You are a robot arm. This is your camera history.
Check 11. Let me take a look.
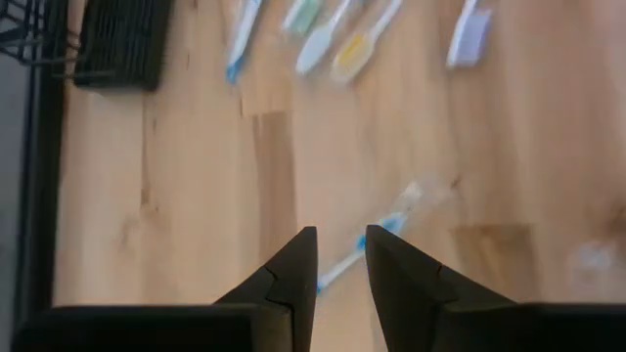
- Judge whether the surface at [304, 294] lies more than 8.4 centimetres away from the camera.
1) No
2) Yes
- 1
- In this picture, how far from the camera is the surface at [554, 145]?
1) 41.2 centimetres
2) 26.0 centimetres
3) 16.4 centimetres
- 3
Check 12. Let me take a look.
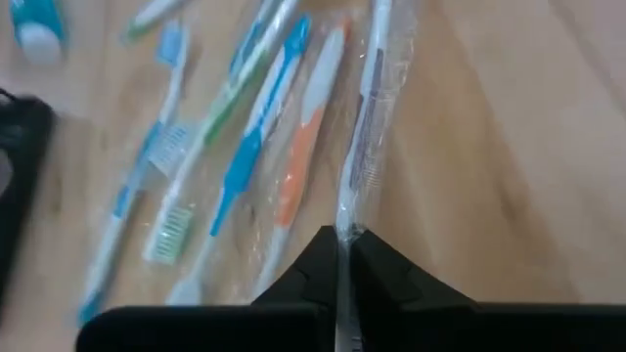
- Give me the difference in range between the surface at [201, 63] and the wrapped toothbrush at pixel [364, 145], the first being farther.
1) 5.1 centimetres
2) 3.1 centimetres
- 1
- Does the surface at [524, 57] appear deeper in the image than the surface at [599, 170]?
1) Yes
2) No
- 1
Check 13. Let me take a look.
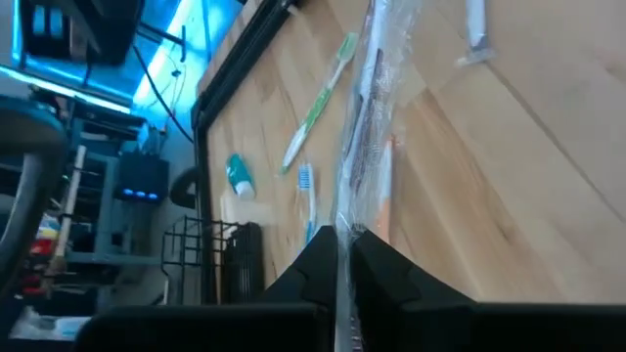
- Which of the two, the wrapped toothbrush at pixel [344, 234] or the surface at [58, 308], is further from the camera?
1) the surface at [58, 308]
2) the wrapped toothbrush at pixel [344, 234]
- 1
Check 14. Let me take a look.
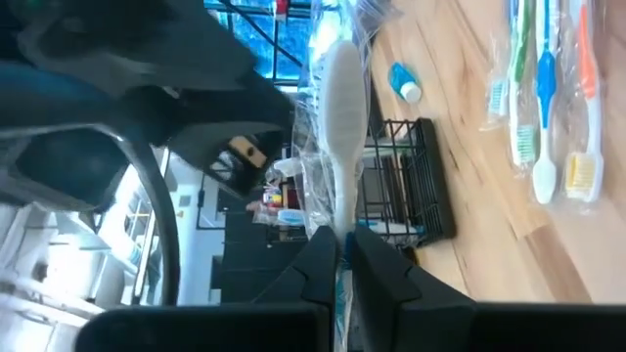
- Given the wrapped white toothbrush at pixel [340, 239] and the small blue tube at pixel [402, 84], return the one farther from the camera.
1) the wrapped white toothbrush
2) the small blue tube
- 2
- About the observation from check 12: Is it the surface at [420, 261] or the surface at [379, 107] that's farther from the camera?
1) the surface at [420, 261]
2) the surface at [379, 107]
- 2
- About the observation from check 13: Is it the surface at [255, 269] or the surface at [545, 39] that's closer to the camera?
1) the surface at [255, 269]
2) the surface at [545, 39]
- 2
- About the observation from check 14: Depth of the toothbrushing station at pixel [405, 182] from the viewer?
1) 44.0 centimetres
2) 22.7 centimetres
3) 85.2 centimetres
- 1
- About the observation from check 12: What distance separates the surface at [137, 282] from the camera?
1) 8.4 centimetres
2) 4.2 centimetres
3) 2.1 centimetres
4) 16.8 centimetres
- 4
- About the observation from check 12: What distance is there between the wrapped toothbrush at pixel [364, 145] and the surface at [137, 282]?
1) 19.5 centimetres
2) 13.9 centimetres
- 2
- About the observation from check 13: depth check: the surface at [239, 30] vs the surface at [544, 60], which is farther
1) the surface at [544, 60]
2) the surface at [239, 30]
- 2
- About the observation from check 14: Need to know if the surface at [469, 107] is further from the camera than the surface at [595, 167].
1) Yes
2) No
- 1
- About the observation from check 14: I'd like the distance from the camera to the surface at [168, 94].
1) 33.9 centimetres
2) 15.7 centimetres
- 2
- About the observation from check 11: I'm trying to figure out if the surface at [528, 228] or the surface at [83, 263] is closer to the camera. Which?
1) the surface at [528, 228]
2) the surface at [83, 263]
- 1
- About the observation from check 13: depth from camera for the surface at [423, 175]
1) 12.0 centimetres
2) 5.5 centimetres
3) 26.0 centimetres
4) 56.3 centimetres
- 3
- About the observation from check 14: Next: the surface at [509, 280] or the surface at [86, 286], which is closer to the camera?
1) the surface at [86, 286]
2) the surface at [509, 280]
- 2
